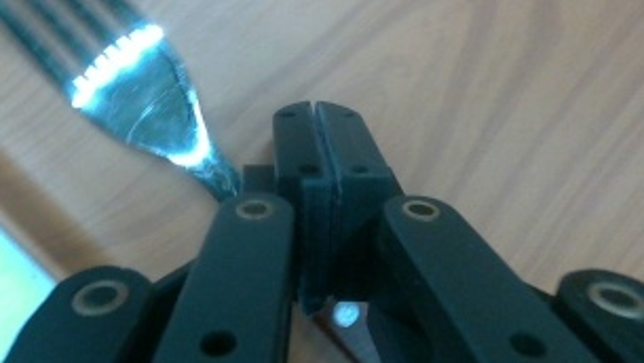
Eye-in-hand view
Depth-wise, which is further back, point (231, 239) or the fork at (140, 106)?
fork at (140, 106)
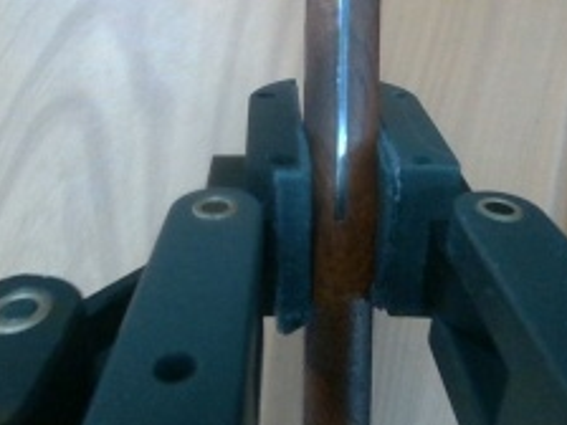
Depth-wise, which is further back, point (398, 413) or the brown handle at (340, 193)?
point (398, 413)
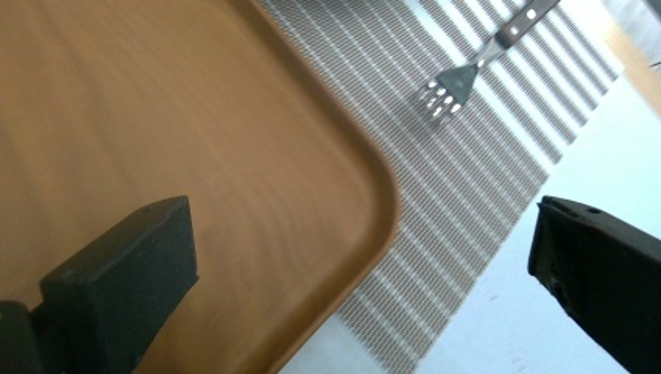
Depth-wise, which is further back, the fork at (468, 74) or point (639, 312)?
fork at (468, 74)
